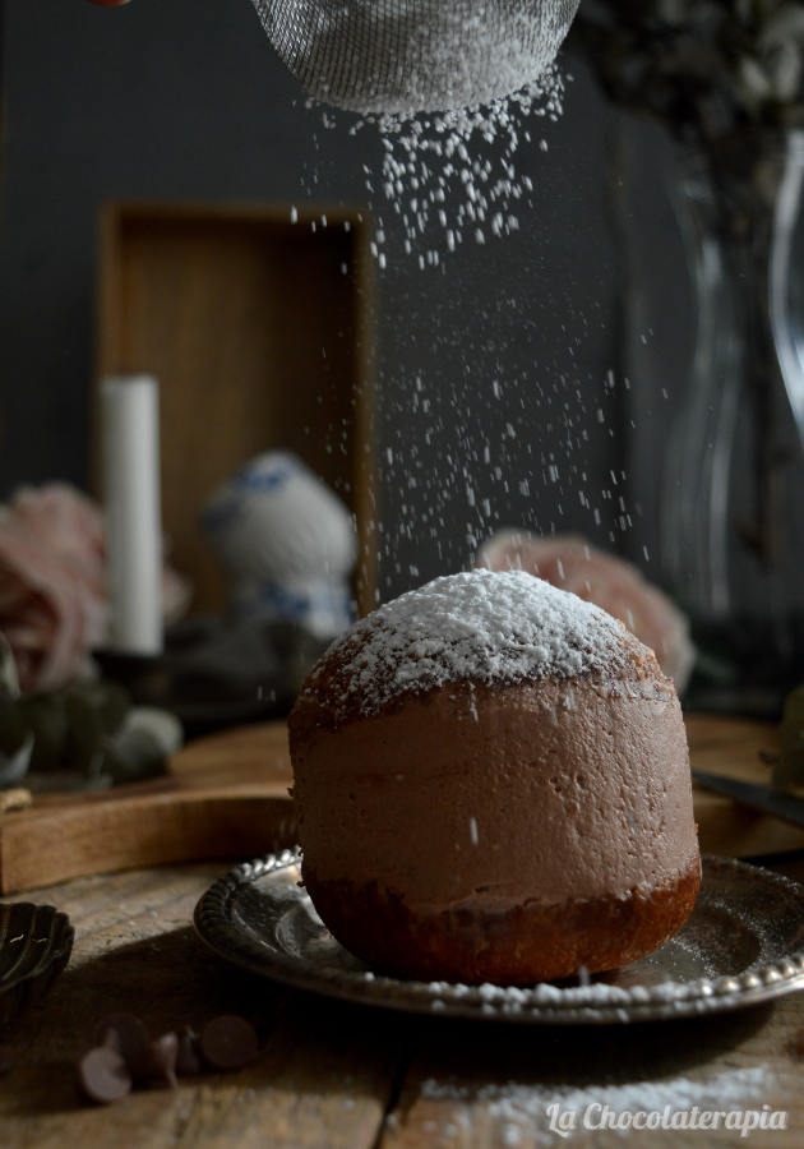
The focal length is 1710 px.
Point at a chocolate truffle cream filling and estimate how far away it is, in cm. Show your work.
Location: (502, 793)
Edge pixels: (299, 804), (689, 785)
Size in the image = √((689 − 299)² + (804 − 785)²) = 390 px
Actual size ≈ 7.9 cm
Depth = focal length × actual size ÷ size in the image = 1710 × 7.9 ÷ 390 = 34.6 cm
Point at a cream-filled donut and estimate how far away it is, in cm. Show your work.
Location: (493, 788)
Edge pixels: (351, 631), (646, 953)
Size in the image = √((646 − 351)² + (953 − 631)²) = 437 px
Actual size ≈ 8.9 cm
Depth = focal length × actual size ÷ size in the image = 1710 × 8.9 ÷ 437 = 34.8 cm
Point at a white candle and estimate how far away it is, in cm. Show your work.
Location: (132, 513)
Edge pixels: (129, 375), (137, 654)
Size in the image = √((137 − 129)² + (654 − 375)²) = 279 px
Actual size ≈ 11.6 cm
Depth = focal length × actual size ÷ size in the image = 1710 × 11.6 ÷ 279 = 71.1 cm
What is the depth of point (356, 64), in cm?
36.8
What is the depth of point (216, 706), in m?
0.665
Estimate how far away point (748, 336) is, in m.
0.687
